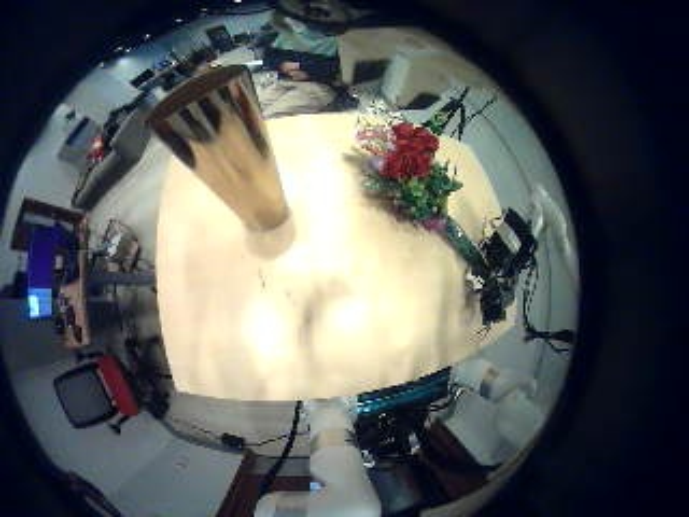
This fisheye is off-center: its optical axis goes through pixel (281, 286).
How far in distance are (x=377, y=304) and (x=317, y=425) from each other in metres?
0.28

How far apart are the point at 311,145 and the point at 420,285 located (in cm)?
43.1

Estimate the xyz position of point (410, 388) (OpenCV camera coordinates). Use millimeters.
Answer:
(360, 294, 334)

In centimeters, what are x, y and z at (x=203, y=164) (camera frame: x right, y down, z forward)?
(-7.7, -11.6, 11.9)

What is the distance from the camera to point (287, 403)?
102.0 centimetres

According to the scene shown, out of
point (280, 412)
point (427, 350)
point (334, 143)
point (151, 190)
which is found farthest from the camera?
point (151, 190)

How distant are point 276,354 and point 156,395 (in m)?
1.68

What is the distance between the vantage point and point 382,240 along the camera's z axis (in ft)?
0.99

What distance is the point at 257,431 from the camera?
1.03 meters

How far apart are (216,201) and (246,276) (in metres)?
0.21

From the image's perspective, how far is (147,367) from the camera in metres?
1.15

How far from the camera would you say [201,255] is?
34.9cm

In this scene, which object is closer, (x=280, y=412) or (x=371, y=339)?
(x=371, y=339)

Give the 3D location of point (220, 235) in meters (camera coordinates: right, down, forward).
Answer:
(-0.147, -0.117, 0.345)

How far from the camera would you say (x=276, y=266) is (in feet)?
1.07

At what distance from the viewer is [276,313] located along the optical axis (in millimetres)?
326

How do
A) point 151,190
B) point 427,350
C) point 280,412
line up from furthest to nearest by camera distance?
point 151,190 → point 280,412 → point 427,350

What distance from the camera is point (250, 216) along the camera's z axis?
249mm

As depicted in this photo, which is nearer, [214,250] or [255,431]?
[214,250]

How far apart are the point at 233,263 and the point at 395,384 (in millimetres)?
462

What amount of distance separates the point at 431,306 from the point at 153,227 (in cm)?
194.0

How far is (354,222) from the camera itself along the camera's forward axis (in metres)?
0.31

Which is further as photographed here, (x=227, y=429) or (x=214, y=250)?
(x=227, y=429)
